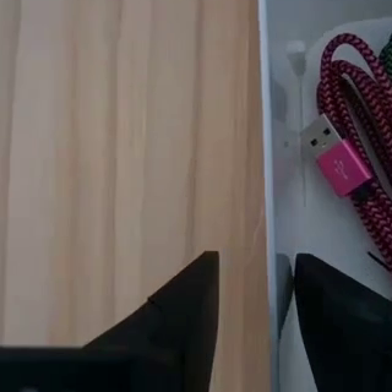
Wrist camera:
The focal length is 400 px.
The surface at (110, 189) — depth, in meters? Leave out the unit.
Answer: 0.176
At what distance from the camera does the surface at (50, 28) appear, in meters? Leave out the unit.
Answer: 0.192
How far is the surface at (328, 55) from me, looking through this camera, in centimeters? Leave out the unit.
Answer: 13.4
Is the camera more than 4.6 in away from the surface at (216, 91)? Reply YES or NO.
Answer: YES
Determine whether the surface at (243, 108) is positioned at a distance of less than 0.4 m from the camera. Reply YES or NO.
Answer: YES
